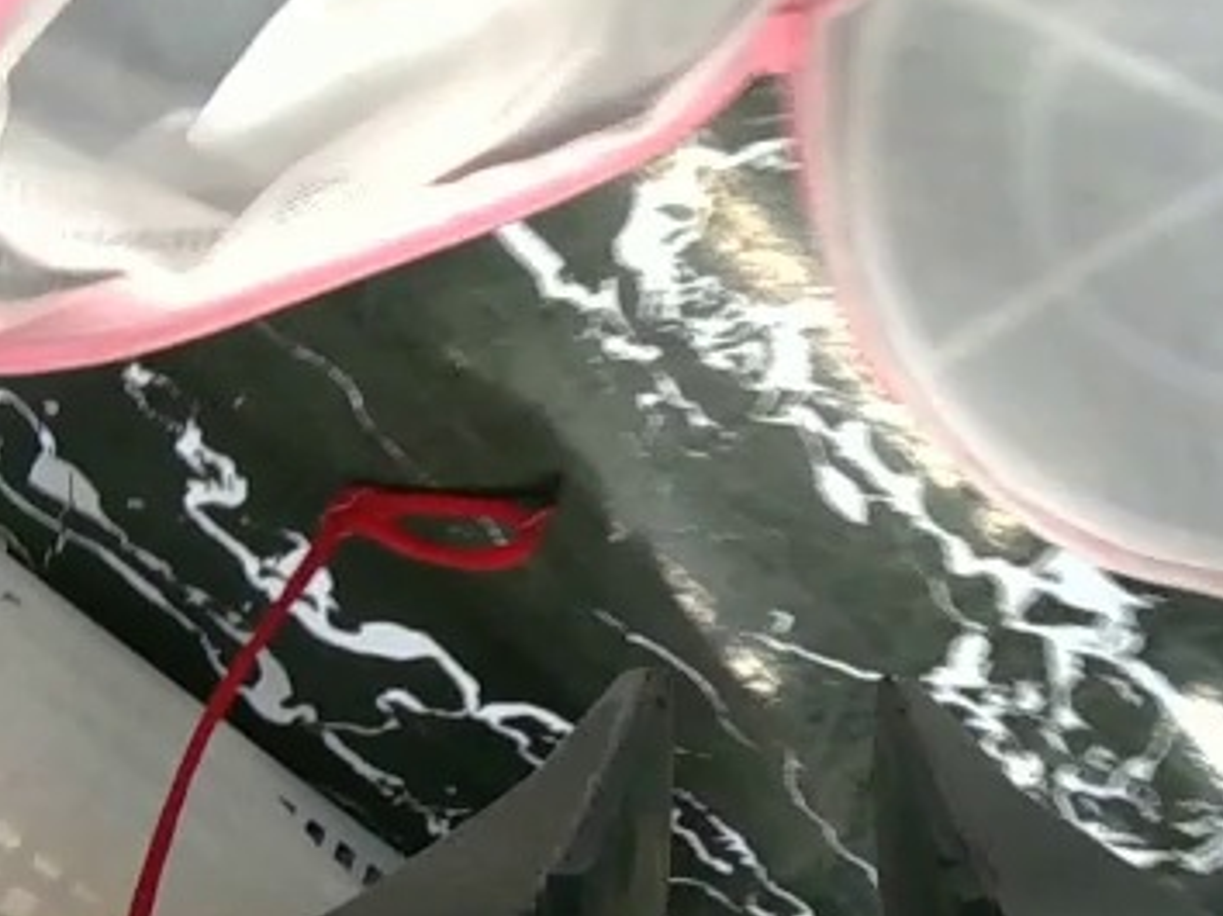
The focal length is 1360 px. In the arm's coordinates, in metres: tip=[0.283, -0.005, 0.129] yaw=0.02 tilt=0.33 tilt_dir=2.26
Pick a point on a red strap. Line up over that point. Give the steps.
Red strap: pixel (343, 520)
Going straight down, the gripper lands at: (912, 244)
Error right in the image ≈ -0.128 m
Error up in the image ≈ -0.075 m
Image right, in the arm's axes = (cos(yaw), sin(yaw)) = (cos(0.02), sin(0.02)) = (1.000, 0.020)
Image up, in the arm's axes = (-sin(yaw), cos(yaw)) = (-0.020, 1.000)
Move = error right * image right + error up * image up = -0.128 * (1.000, 0.020) + (-0.075) * (-0.020, 1.000) = (-0.127, -0.078) m
New position = tip + move = (0.283, -0.005) + (-0.127, -0.078) = (0.156, -0.083) m
Length of the move = sqrt((-0.127)^2 + (-0.078)^2) = 0.149 m
Lined up to begin with (within 0.02 m)? 0.149 >= 0.02, so no
